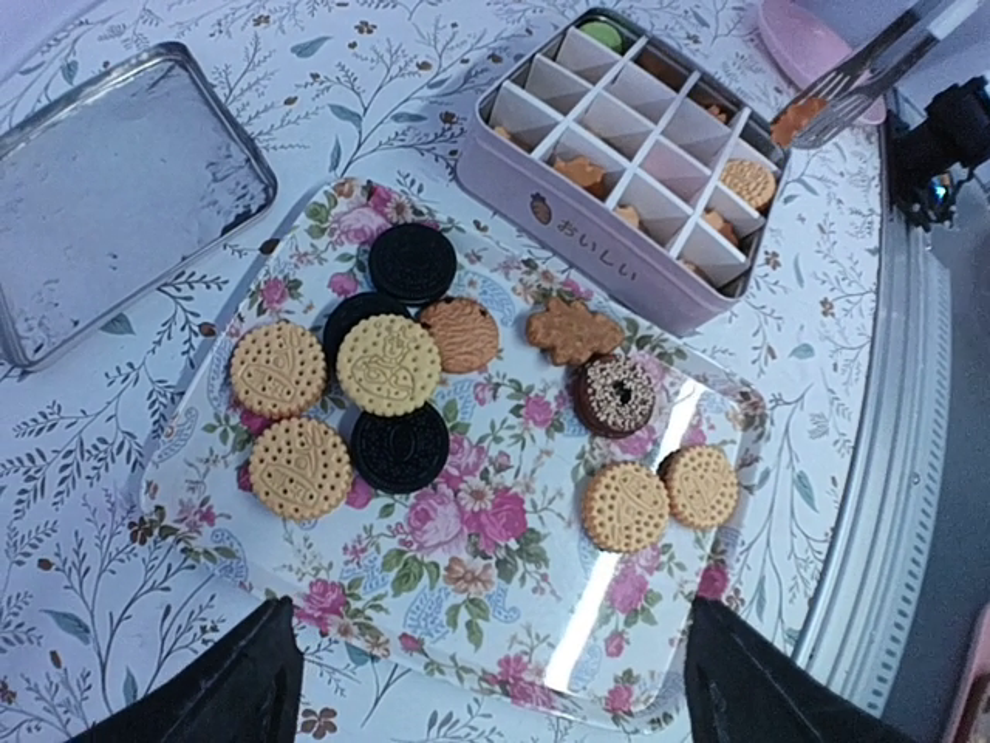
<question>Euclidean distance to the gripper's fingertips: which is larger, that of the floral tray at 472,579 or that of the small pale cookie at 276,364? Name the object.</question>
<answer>the small pale cookie</answer>
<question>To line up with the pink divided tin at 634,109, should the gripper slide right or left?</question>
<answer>right</answer>
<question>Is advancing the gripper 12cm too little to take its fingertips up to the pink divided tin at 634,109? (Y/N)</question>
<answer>Y</answer>
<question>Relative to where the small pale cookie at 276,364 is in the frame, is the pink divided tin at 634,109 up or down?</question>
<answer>up</answer>
